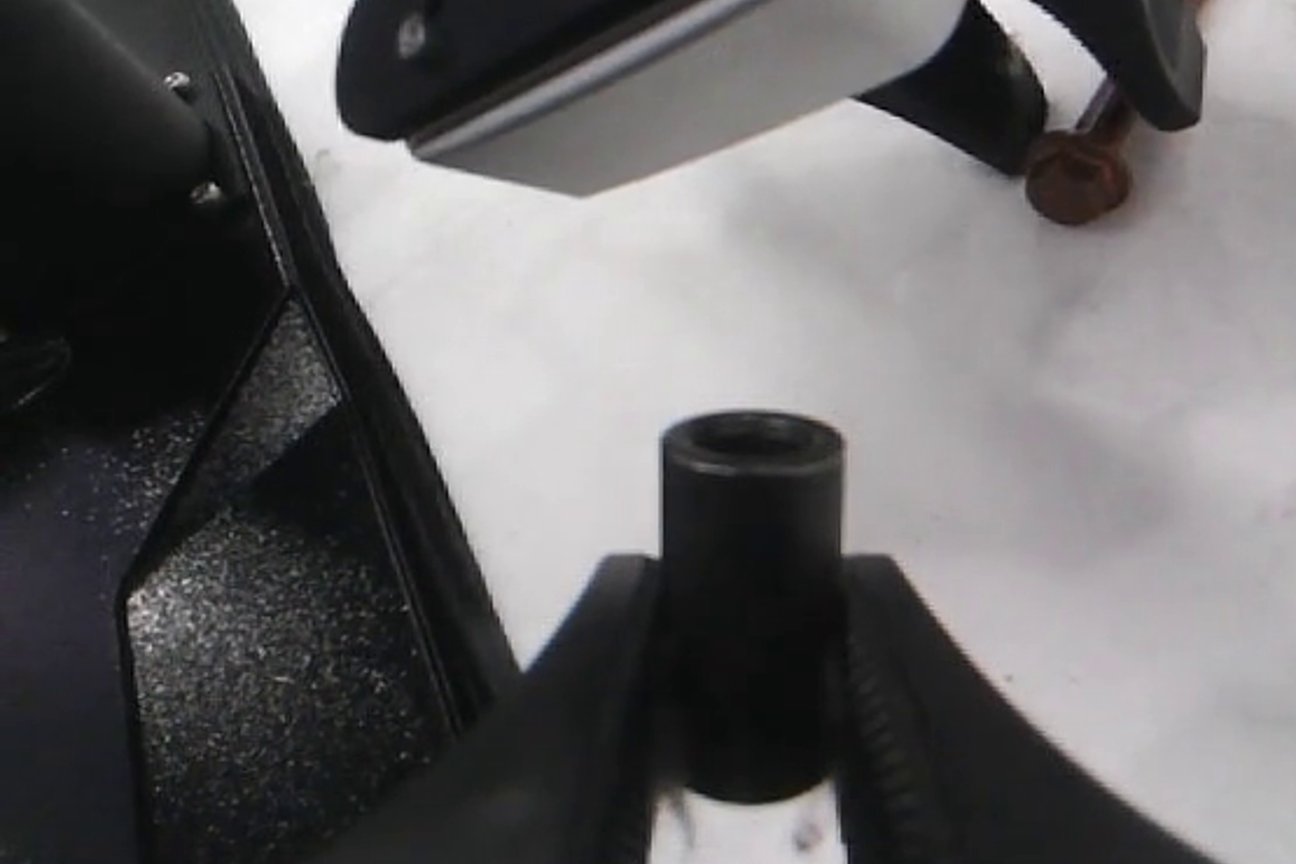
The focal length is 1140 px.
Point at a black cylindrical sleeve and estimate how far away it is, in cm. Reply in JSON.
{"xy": [753, 540], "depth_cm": 10.3}
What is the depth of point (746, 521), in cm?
10.3
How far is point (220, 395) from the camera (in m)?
0.290
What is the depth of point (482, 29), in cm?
12.2
